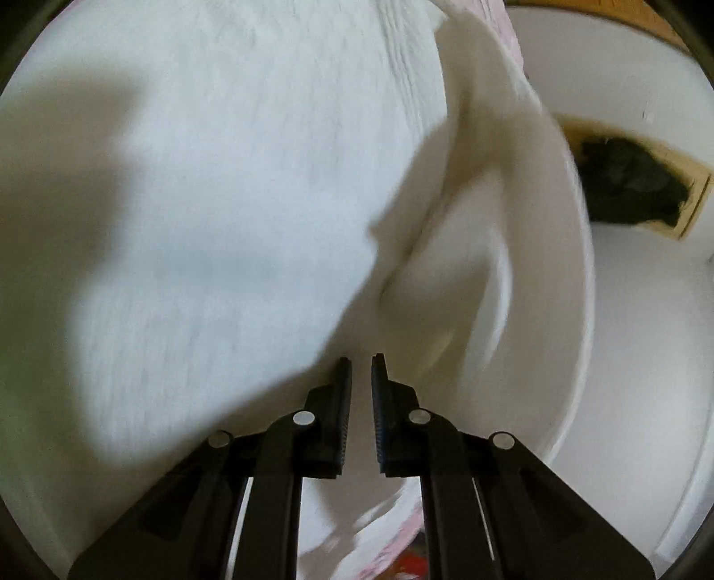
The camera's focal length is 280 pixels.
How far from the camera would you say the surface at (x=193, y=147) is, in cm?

approximately 4.3 centimetres

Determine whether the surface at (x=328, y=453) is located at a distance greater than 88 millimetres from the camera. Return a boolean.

false

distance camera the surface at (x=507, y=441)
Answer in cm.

approximately 6.2 centimetres

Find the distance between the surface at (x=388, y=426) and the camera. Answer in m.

approximately 0.079 metres

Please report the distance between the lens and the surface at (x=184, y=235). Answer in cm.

approximately 4.8 centimetres

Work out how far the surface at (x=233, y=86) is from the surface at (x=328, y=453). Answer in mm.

approximately 98 millimetres

